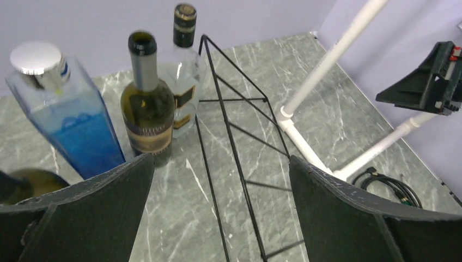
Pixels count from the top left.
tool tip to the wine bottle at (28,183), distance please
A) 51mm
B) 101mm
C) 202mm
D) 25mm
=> C) 202mm
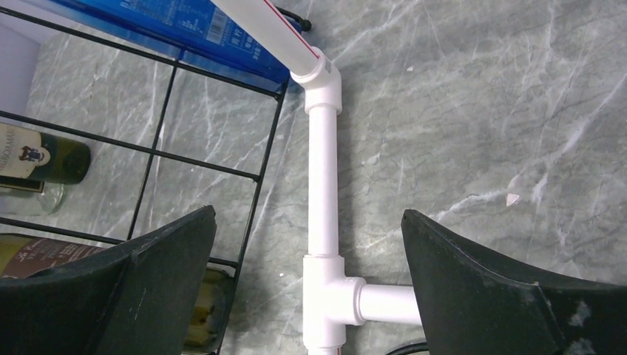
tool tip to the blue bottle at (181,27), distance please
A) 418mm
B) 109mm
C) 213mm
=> C) 213mm
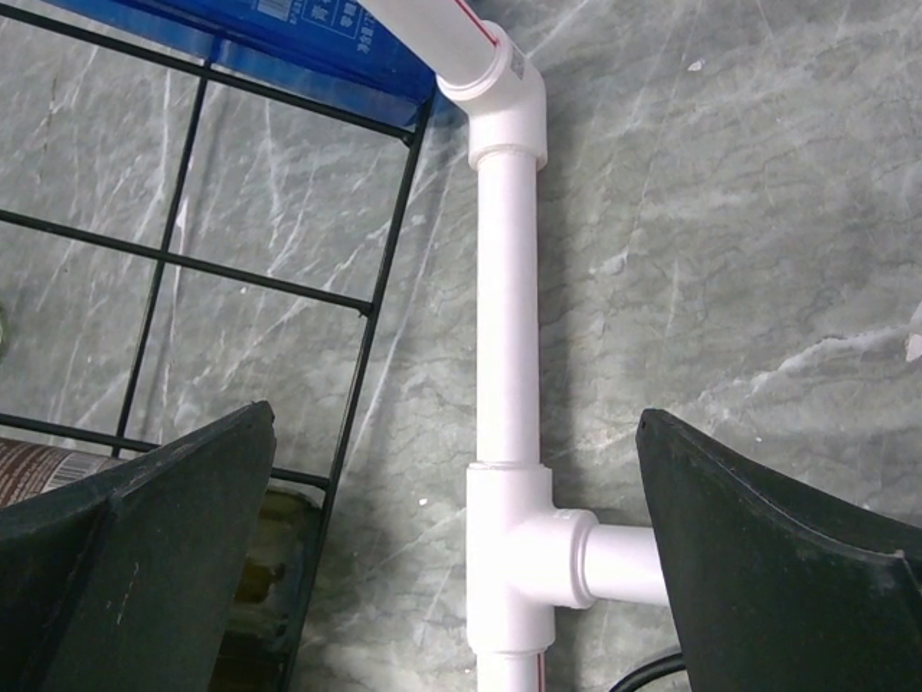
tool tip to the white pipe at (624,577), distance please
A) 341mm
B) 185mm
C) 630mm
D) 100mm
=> D) 100mm
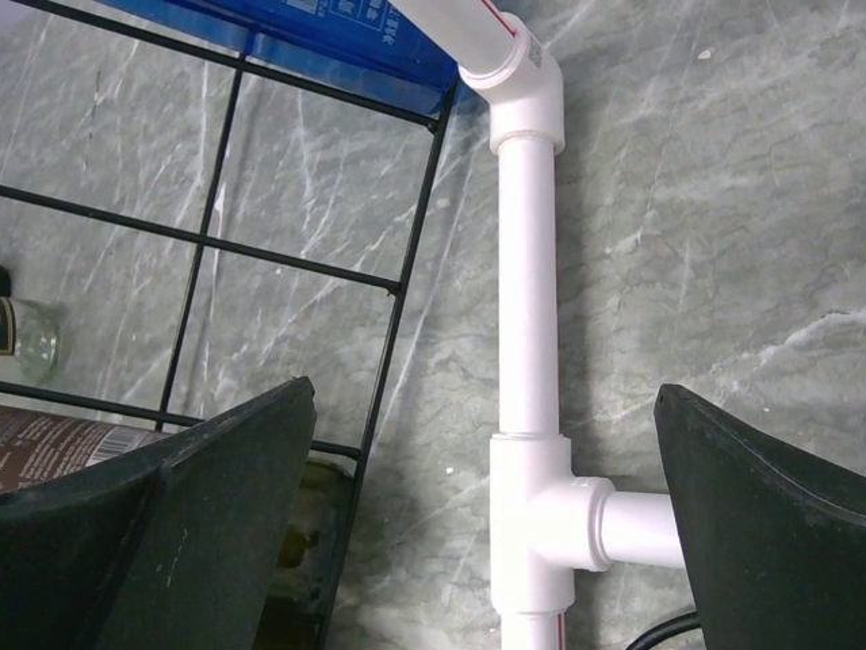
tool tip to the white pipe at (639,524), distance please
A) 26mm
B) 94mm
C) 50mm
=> B) 94mm
